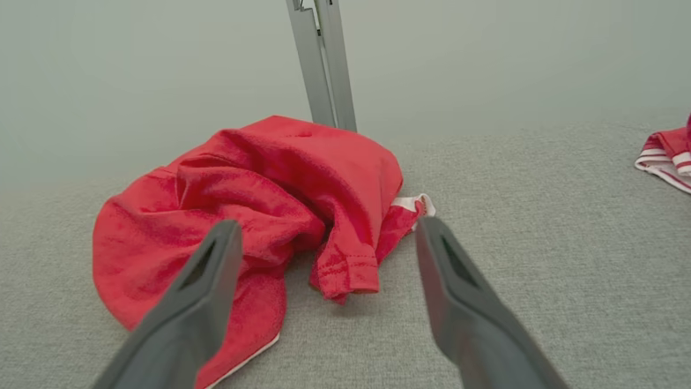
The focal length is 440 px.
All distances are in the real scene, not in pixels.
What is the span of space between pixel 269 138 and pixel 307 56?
0.498 metres

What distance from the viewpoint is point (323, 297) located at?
0.263 metres

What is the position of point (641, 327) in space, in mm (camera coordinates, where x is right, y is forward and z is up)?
(144, 220, -65)

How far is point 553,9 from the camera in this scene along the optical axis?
25.28 inches

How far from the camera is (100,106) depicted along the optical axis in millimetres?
800

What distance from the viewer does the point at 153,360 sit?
0.067 meters

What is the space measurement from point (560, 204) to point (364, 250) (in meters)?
0.156

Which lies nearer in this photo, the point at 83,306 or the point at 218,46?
the point at 83,306

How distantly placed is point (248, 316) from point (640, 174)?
0.294 meters

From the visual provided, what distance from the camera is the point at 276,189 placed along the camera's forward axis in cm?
24.8

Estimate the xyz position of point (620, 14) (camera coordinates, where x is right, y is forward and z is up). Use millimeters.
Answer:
(388, 637, 254)

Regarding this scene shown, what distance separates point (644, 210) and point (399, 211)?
155mm

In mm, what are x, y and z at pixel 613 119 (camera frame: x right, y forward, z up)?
(253, 429, 71)

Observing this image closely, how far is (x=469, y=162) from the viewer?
0.381 metres

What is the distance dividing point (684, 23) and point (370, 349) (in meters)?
0.694

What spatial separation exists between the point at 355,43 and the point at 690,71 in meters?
0.495

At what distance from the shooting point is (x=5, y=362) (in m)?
0.257

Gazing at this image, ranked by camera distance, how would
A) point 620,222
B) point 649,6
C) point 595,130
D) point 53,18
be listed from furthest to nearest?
point 53,18, point 649,6, point 595,130, point 620,222

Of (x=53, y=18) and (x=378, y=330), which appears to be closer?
(x=378, y=330)

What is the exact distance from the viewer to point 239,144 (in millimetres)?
251

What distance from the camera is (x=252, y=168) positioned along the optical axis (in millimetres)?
255

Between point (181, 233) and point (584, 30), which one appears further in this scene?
point (584, 30)

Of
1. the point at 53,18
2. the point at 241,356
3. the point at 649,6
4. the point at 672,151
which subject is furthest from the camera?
the point at 53,18
